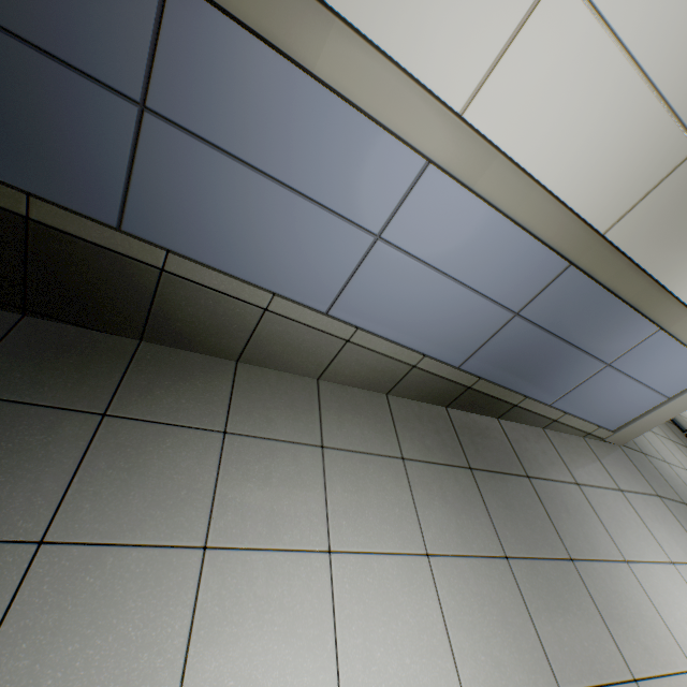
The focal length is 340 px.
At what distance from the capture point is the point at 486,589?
5.34ft

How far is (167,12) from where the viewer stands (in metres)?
1.04

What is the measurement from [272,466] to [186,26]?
167 centimetres

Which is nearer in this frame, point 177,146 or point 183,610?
point 183,610

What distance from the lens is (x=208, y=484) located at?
4.75 feet

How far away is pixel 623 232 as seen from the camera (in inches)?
67.7

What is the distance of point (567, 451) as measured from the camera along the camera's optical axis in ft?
9.12

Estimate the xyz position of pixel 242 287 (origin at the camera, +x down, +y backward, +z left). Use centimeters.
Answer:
(-27, -167, 49)

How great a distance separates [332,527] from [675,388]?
9.73 feet

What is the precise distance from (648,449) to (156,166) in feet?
16.2

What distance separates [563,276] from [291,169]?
4.99 feet

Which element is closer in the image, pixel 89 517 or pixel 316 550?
pixel 89 517

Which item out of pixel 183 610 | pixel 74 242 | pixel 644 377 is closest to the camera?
pixel 183 610

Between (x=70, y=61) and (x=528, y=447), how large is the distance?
3.20 metres

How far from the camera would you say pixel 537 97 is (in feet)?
4.23

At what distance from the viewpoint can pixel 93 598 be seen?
3.49 ft

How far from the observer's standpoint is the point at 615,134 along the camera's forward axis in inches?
55.4

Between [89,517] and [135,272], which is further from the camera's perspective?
[135,272]

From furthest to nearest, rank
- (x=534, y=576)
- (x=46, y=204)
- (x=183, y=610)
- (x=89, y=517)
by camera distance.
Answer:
1. (x=534, y=576)
2. (x=46, y=204)
3. (x=89, y=517)
4. (x=183, y=610)

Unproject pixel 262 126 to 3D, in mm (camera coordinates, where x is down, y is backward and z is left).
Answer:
(-797, -1259, 297)

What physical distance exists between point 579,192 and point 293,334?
5.01 ft

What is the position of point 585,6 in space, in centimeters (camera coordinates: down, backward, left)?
(-111, -113, -80)

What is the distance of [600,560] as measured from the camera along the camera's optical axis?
6.78ft
